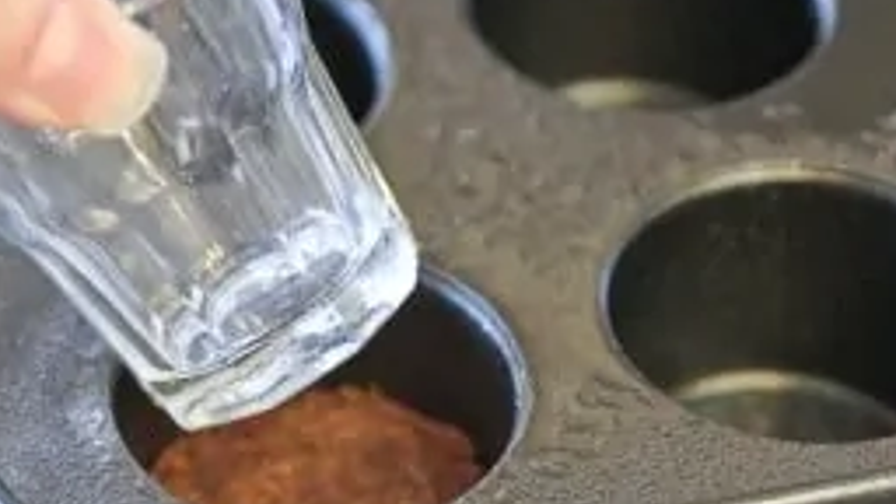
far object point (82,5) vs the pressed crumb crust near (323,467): The pressed crumb crust near (323,467).
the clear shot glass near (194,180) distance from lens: 17 inches.
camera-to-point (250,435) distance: 18 inches.
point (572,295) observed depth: 18 inches.
